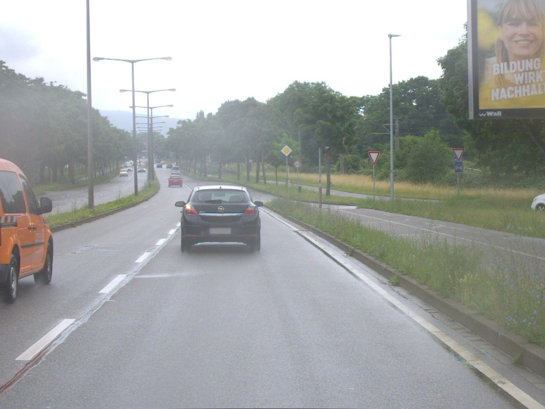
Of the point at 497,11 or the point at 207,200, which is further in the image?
the point at 497,11

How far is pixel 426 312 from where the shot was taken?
13327 mm

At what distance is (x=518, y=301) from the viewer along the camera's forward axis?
35.7 feet

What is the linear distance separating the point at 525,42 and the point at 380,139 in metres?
35.1

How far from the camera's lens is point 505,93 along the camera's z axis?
25546 mm

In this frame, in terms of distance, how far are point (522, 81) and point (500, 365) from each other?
1681 centimetres

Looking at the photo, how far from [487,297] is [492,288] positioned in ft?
2.22

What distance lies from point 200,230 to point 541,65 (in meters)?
8.39

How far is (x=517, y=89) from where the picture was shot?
25582mm

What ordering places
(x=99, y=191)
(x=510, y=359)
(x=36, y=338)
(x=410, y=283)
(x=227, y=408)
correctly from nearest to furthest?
(x=227, y=408)
(x=510, y=359)
(x=36, y=338)
(x=410, y=283)
(x=99, y=191)

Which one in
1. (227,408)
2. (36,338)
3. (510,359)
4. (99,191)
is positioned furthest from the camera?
(99,191)

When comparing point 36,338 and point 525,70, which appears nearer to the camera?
point 36,338

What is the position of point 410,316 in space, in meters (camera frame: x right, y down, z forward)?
(1.50, 1.20, 12.70)

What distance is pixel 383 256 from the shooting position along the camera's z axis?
20612mm

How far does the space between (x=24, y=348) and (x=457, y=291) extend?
18.6 ft

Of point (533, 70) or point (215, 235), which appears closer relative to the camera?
point (215, 235)

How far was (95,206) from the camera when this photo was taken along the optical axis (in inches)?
1847

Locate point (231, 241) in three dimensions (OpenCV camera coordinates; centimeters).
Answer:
(-84, 74, 2377)

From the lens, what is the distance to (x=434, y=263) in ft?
53.0

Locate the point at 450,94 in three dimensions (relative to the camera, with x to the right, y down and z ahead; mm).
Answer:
(10157, -6192, 66505)

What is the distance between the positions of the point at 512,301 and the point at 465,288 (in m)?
3.18

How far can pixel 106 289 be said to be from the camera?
15.7m

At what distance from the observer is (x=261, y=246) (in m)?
23.8
